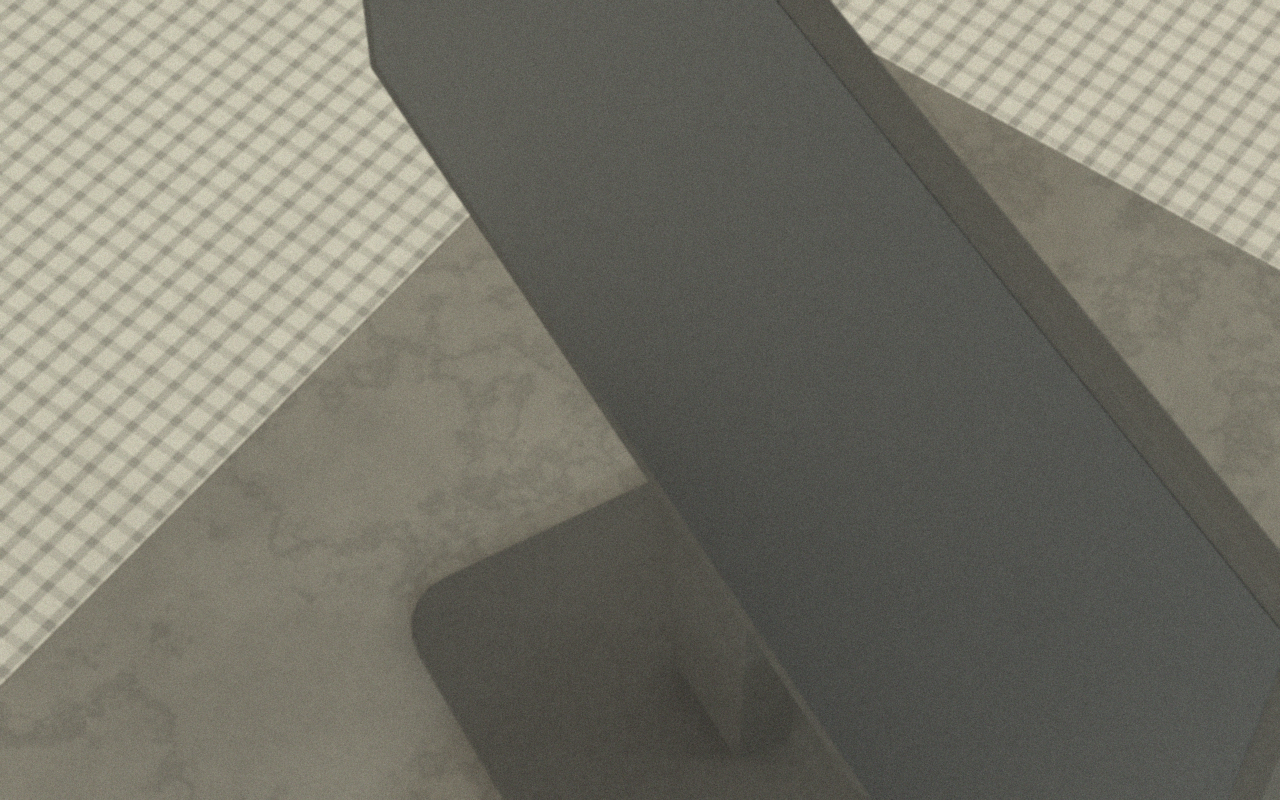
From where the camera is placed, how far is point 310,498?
1185 mm

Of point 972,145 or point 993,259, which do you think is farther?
point 972,145

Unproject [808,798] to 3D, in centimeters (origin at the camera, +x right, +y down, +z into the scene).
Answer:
(6.8, 16.1, 109.0)

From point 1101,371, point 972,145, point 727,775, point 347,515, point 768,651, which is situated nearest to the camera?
point 1101,371

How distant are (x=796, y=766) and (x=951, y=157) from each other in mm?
475

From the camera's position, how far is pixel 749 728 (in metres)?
1.082

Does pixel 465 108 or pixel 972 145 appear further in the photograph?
pixel 972 145

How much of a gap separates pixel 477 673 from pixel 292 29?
1.166m

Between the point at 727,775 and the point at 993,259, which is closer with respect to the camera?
the point at 993,259

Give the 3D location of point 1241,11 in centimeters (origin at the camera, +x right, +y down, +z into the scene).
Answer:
(49.1, -31.7, 220.3)

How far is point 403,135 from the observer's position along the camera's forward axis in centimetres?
212.7

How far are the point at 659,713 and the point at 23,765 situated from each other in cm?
26.3

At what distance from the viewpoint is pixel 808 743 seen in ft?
3.623

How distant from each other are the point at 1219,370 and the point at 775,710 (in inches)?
11.33

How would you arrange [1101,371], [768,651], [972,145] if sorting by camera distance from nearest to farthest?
1. [1101,371]
2. [768,651]
3. [972,145]

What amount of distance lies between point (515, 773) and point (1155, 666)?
0.468 metres

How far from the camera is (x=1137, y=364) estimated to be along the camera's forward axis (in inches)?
48.26

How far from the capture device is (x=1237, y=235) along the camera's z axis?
6.789 ft

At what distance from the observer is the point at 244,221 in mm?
2078

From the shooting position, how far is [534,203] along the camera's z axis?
3.269ft

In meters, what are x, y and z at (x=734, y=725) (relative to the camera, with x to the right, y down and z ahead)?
(0.038, 0.131, 1.083)

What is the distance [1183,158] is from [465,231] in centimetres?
99.0

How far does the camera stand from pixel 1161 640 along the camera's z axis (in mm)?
663
